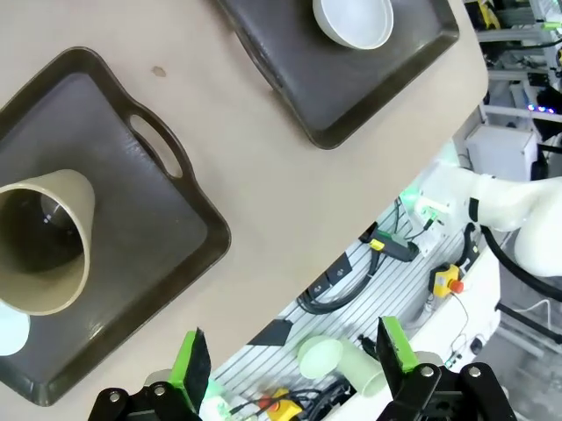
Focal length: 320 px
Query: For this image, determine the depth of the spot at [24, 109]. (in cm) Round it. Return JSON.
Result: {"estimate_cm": 24}
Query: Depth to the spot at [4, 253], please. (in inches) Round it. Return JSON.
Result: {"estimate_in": 7}
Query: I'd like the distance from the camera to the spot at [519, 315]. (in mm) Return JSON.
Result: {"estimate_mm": 979}
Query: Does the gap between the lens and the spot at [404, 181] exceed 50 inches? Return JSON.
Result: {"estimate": false}
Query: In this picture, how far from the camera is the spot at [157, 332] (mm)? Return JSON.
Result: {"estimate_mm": 382}
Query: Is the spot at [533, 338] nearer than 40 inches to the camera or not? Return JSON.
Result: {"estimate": false}
